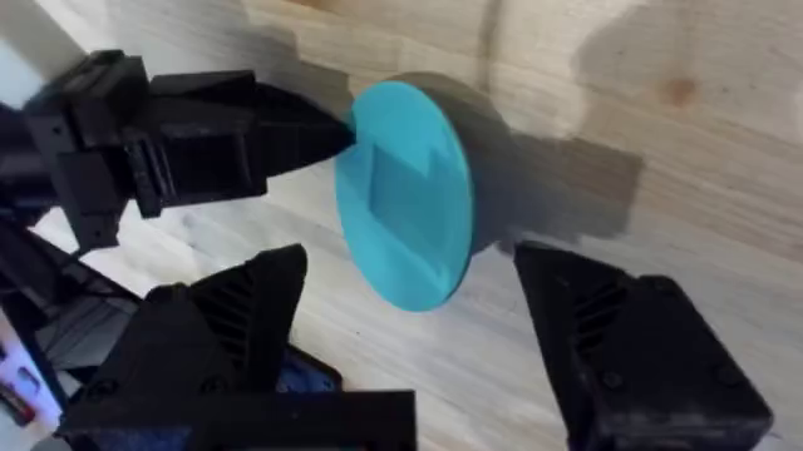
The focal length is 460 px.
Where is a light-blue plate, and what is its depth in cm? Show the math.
Pixel: (405, 193)
Opposite edges: (405, 83), (405, 308)
Apparent size = 308 − 83 = 225 px
Physical size ≈ 11.1 cm
Depth = focal length × physical size / apparent size = 460 × 11.1 / 225 = 22.7 cm
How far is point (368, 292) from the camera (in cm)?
32.3
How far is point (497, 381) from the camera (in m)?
0.304
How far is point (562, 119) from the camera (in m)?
0.199
